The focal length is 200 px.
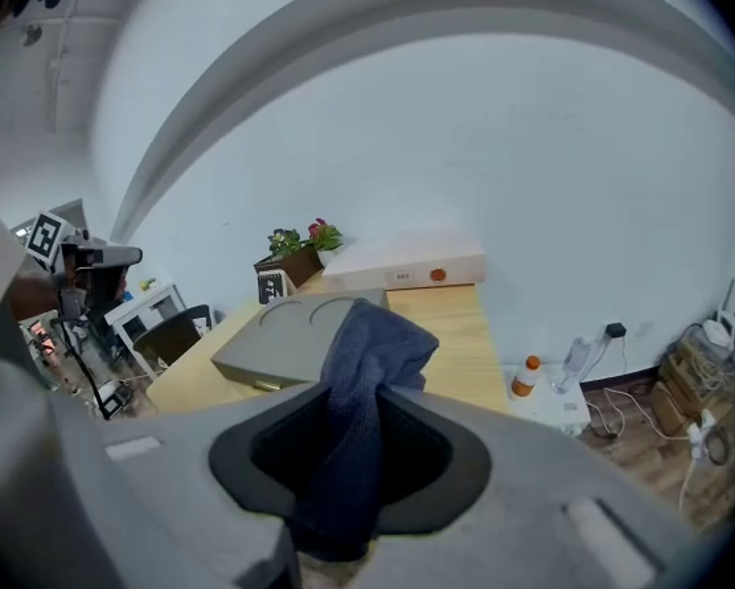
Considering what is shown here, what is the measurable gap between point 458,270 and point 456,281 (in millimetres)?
21

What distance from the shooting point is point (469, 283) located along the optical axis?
0.362 m

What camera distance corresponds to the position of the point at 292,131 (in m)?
0.487

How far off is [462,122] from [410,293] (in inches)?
17.67

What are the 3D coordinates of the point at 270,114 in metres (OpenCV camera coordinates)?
(-0.309, -0.587, 0.465)

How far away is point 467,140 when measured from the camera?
397mm

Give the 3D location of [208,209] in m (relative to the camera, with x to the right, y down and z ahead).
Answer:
(-0.743, -0.394, 0.726)

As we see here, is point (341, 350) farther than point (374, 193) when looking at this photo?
No

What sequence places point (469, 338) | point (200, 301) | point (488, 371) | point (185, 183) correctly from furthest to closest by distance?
point (200, 301), point (185, 183), point (469, 338), point (488, 371)

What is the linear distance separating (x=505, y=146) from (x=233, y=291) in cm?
127.1

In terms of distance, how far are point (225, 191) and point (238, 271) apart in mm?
383

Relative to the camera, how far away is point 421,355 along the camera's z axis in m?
0.115

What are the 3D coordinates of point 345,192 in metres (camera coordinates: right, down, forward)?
(-0.063, -0.305, 0.553)

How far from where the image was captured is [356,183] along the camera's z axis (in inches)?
20.90

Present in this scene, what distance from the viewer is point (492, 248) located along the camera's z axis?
51.2 centimetres

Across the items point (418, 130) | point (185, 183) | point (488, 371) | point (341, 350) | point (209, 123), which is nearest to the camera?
point (341, 350)

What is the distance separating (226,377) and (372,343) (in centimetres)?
29.7

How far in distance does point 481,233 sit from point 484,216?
0.048 m

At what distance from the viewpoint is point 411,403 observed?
8.5 cm

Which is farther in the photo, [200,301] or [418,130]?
[200,301]

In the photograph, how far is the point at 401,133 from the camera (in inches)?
16.93

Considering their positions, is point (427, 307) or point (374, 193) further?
point (374, 193)

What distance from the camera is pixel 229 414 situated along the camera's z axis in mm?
61
